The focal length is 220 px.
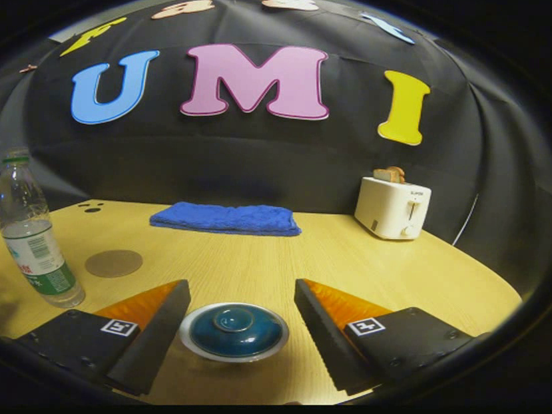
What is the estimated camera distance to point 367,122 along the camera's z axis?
547 millimetres

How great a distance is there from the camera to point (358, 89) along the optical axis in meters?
0.507

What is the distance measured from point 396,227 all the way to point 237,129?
510mm

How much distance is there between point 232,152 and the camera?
0.576m

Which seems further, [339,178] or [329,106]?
[339,178]

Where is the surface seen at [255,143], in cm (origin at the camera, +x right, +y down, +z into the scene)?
(-5.3, -20.1, 56.8)

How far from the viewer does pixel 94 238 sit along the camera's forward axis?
0.342 m

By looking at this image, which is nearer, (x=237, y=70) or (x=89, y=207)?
(x=237, y=70)

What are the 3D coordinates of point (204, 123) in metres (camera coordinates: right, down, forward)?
(-0.194, -0.268, 0.530)

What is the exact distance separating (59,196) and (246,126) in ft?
2.913

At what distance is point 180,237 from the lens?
1.398 feet

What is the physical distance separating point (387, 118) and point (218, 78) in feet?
1.676

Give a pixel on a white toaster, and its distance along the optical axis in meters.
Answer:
(393, 207), 0.463 meters

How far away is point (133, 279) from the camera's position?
0.802 ft

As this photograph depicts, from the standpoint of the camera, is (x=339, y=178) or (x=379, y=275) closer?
(x=379, y=275)

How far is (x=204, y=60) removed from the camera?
449 millimetres

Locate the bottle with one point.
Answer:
(34, 235)

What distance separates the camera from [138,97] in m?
0.462

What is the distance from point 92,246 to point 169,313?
1.255ft

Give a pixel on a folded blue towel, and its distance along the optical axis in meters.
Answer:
(226, 218), 0.524 meters
